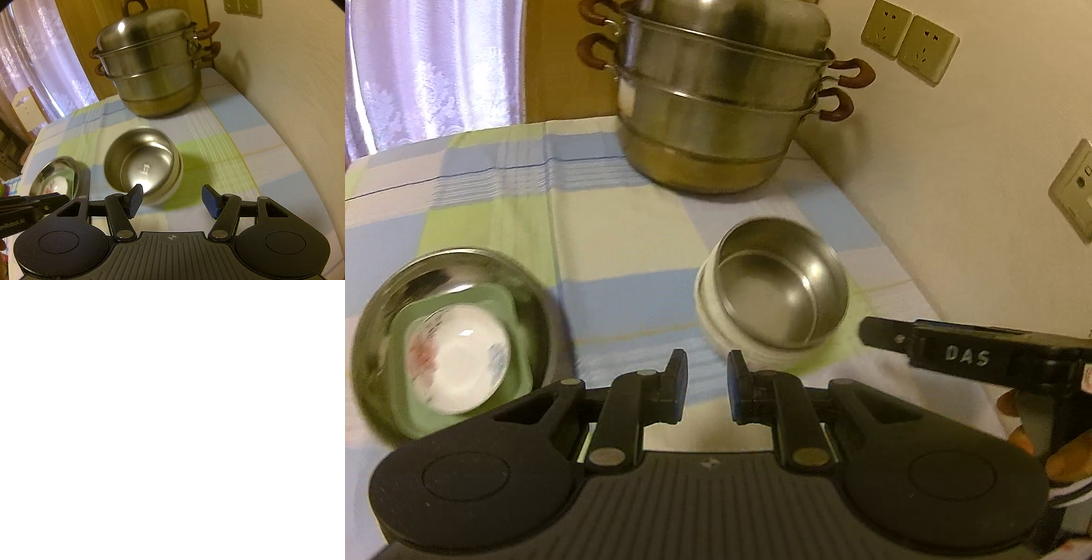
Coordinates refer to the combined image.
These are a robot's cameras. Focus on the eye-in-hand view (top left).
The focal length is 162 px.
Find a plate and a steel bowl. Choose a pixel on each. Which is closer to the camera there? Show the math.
Plate: pixel (71, 166), depth ≈ 37.2 cm
Steel bowl: pixel (140, 162), depth ≈ 28.1 cm
Comparison: 28.1 < 37.2
Closer to the camera: steel bowl
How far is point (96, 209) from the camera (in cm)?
8.3
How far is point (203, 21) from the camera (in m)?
0.455
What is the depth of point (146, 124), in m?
0.444
